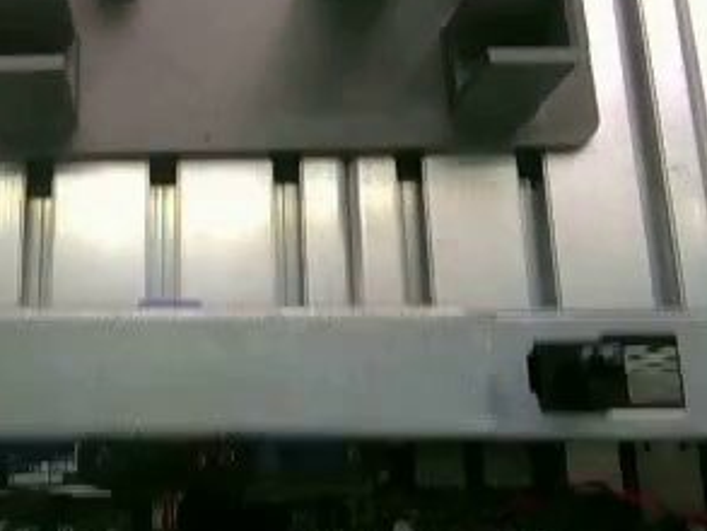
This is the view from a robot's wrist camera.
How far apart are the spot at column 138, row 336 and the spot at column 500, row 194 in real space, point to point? It comes to 217 millimetres.
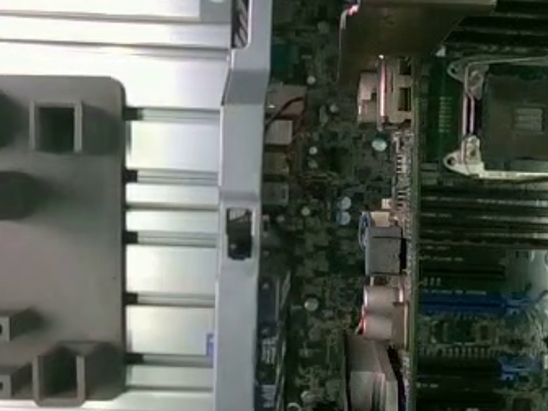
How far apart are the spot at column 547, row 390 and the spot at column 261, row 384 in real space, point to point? It comes to 206 millimetres.
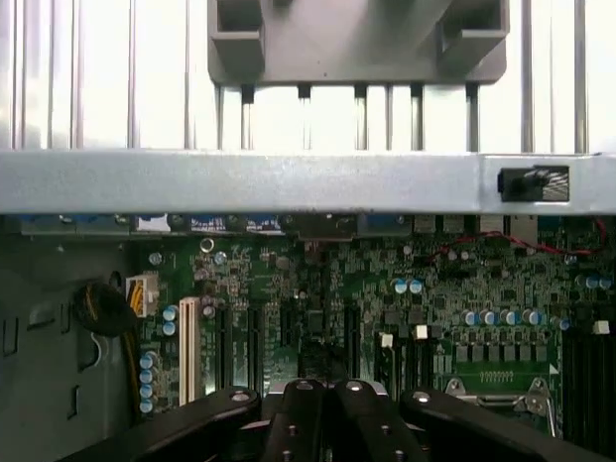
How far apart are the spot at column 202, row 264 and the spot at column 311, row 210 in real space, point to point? It comes to 164 millimetres.
